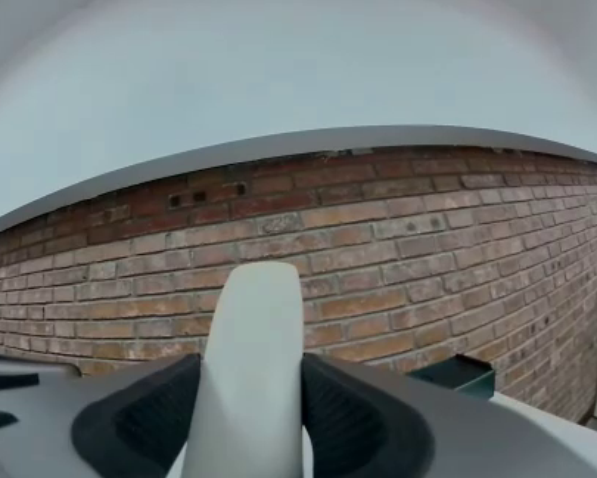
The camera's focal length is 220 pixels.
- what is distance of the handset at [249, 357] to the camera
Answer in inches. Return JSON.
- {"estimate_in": 3.6}
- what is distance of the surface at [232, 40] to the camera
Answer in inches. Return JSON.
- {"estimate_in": 22.7}
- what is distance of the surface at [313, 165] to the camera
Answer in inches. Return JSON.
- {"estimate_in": 25.2}
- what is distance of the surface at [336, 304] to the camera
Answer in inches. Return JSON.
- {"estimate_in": 21.9}
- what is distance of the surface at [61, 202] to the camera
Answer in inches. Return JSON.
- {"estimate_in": 18.2}
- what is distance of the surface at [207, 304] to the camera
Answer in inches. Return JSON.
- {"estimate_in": 20.6}
